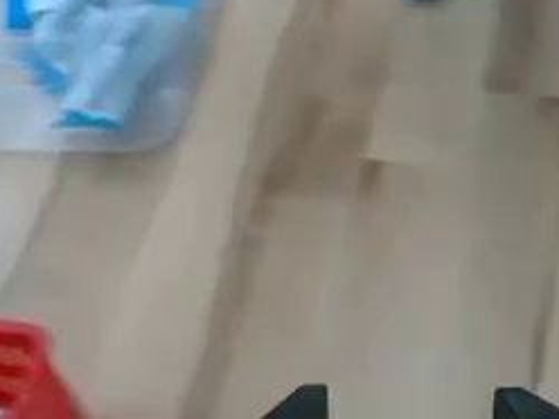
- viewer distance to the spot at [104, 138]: 14in.
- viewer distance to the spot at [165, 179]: 13in.
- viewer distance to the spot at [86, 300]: 13in.
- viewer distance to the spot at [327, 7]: 15in.
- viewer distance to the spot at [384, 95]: 13in.
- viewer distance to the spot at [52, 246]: 13in.
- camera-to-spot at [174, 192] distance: 13in.
